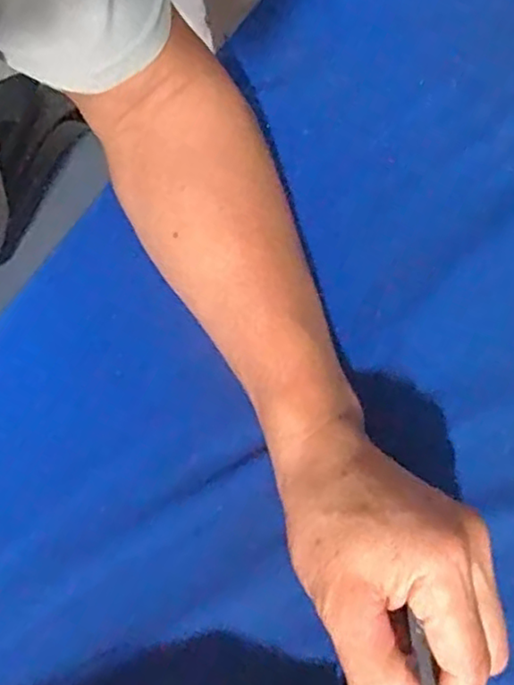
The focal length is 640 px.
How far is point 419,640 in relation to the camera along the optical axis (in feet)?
0.899

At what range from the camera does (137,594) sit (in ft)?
1.137

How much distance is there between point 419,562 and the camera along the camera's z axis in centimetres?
25.5

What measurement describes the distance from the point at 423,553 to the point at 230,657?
12.6 cm

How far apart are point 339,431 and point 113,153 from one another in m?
0.198

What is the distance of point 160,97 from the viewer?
336 millimetres

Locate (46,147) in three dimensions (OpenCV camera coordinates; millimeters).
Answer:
(-170, -163, 536)

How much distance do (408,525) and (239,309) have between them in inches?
5.25

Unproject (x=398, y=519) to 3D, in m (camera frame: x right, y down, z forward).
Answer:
(0.059, 0.071, 0.263)

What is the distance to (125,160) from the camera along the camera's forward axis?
0.353 meters

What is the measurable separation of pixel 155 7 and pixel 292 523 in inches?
9.69

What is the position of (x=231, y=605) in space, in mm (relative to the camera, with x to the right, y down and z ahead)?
(-10, 129, 338)

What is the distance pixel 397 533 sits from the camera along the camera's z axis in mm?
261

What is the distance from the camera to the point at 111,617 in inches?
13.49

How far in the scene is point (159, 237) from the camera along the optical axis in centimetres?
35.1

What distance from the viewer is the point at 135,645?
13.18 inches

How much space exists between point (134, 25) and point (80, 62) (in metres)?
0.032

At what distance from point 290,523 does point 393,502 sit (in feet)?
0.163
